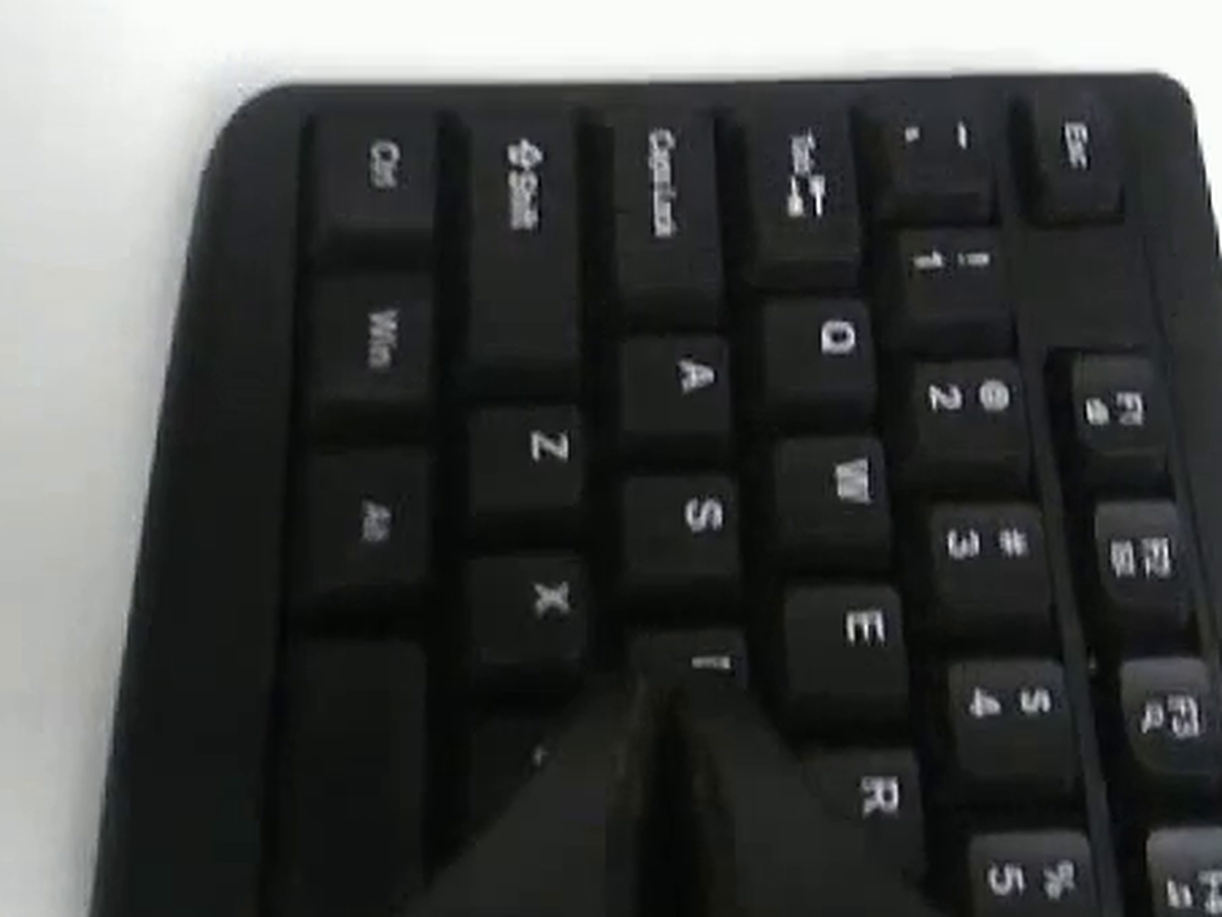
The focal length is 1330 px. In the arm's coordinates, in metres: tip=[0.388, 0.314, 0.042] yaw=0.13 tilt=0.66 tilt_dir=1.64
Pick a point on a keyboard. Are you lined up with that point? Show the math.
Keyboard: at (825, 396)
Going straight down, the gripper lands at: (629, 848)
Offset right in the image ~ 0.023 m
Offset up in the image ~ 0.055 m
Image right, in the arm's axes = (cos(yaw), sin(yaw)) = (cos(0.13), sin(0.13)) = (0.992, 0.130)
Image up, in the arm's axes = (-sin(yaw), cos(yaw)) = (-0.130, 0.992)
Move = offset right * image right + offset up * image up = 0.023 * (0.992, 0.130) + 0.055 * (-0.130, 0.992) = (0.016, 0.058) m
Target = tip + move = (0.388, 0.314) + (0.016, 0.058) = (0.404, 0.372) m
Distance to move = sqrt(0.016**2 + 0.058**2) = 0.060 m
Lined up (within 0.02 m)? 0.060 >= 0.02, so no
